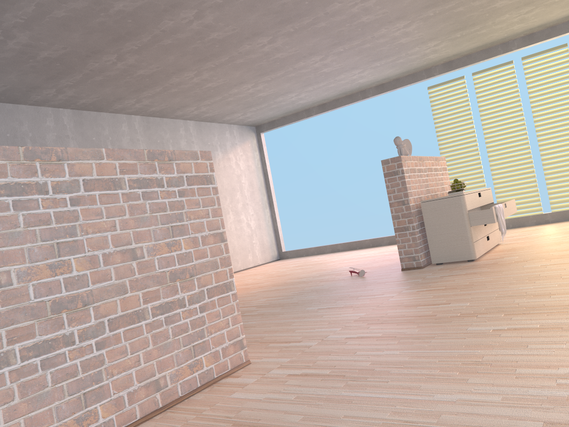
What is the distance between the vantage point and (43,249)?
166cm

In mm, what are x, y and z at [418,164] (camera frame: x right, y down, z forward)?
(1325, -488, 4886)

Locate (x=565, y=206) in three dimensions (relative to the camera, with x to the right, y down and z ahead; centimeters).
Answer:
(363, -9, 638)

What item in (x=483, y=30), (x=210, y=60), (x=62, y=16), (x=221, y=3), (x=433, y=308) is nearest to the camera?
(x=433, y=308)

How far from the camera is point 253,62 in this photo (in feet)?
18.1

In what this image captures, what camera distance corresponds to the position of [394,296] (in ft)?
11.3

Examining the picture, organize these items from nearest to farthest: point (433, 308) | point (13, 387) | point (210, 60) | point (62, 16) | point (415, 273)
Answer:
point (13, 387) < point (433, 308) < point (62, 16) < point (415, 273) < point (210, 60)

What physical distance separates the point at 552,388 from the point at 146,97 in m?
5.56

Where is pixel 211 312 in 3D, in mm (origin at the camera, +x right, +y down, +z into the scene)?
(-331, 450, 2248)

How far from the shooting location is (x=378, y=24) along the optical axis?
505cm

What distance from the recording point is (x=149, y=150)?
6.90 feet

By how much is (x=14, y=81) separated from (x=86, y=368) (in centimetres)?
405

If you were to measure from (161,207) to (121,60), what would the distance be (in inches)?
125

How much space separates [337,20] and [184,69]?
172cm

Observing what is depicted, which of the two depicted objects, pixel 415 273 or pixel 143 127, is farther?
pixel 143 127

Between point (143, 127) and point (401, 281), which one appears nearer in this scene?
point (401, 281)

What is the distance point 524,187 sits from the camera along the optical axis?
6.64 meters

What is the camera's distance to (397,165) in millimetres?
4565

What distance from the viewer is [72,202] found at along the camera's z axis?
1.77 m

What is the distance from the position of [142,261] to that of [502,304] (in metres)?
1.87

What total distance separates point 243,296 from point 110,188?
3175mm

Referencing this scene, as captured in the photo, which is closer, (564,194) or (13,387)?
(13,387)

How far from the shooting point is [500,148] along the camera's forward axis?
6.75 metres
